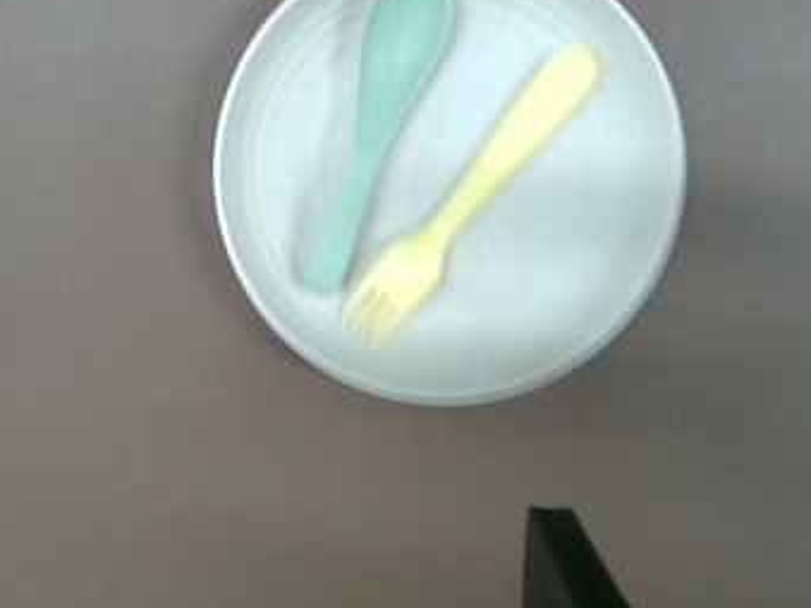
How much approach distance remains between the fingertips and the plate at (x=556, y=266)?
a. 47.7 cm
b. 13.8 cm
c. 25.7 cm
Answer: c
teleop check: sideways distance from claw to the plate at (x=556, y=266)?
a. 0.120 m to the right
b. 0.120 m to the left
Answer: a
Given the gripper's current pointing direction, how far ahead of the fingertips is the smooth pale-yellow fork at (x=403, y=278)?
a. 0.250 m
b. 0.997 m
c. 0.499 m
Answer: a
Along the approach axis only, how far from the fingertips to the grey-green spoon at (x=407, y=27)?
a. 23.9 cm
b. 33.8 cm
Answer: a
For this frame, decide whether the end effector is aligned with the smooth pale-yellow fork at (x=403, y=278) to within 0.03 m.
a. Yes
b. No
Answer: b
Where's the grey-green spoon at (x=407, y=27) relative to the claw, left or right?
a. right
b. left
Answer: a
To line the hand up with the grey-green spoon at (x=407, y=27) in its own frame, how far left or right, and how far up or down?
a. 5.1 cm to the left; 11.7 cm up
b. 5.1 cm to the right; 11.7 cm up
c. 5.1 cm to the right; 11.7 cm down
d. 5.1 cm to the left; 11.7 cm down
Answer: b
